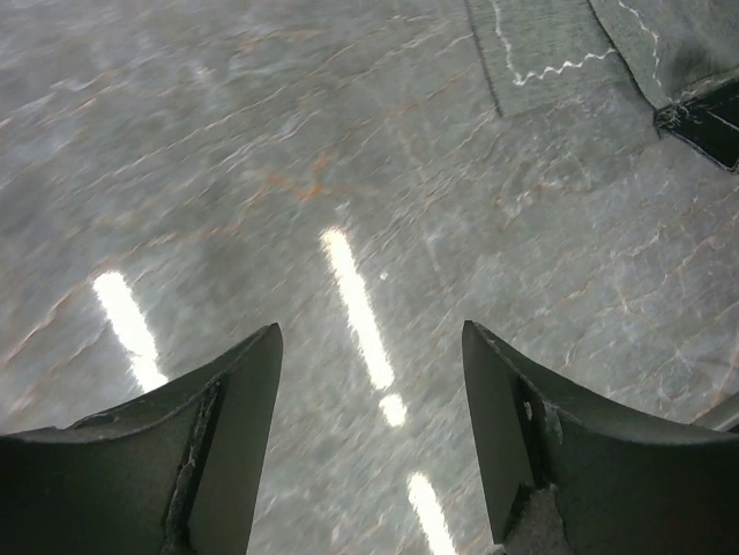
What's the depth to the spot at (96, 324)? Its depth is about 9.0 in.
What's the depth to the spot at (263, 91)? Its depth is about 9.6 in.
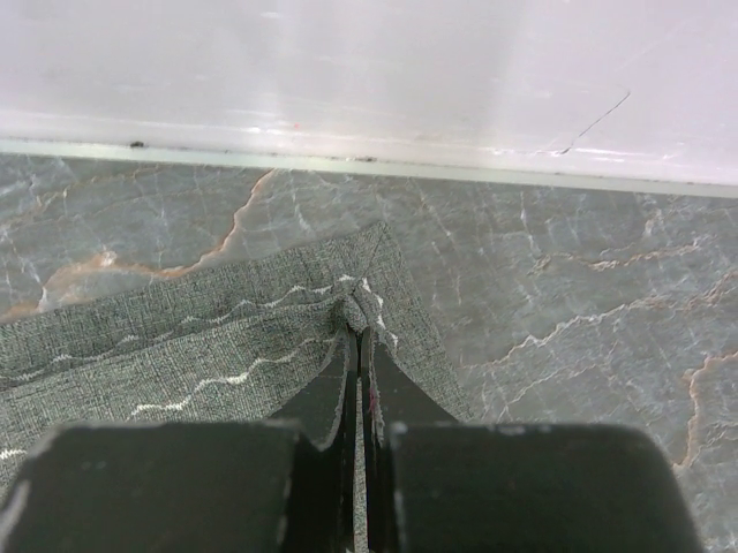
What's the depth to the spot at (212, 28)? Its depth is about 5.7 in.
What's the depth to the spot at (449, 228)? Its depth is about 8.6 in.
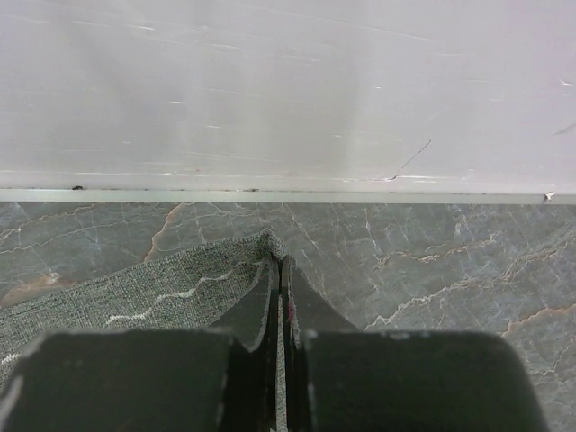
What's the depth to the spot at (89, 74)? Its depth is about 5.3 in.
What's the depth to the spot at (136, 21)? Its depth is about 4.6 in.
